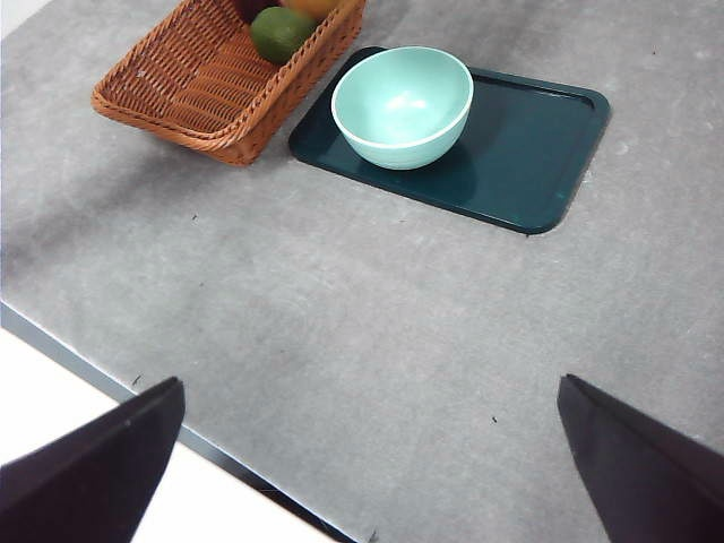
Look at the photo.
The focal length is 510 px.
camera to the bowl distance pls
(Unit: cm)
48.2 centimetres
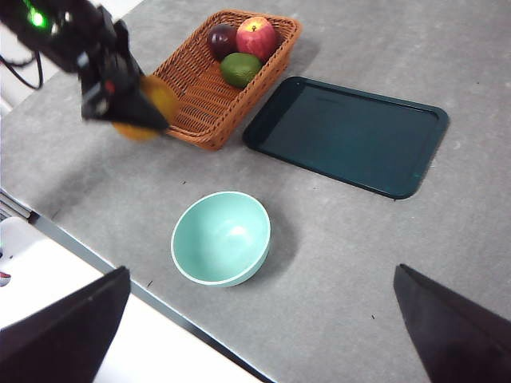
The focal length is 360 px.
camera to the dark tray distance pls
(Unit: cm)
52.7 centimetres
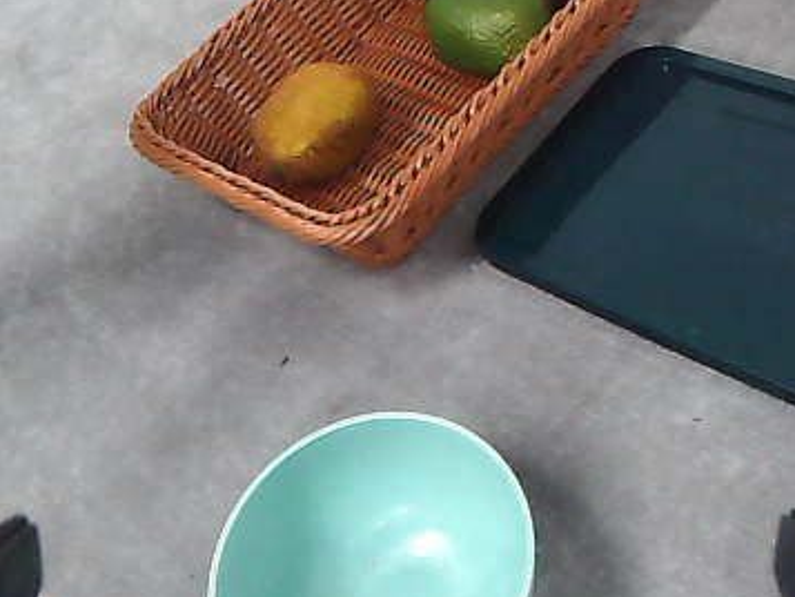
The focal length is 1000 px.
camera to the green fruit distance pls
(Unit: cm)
52.4 centimetres
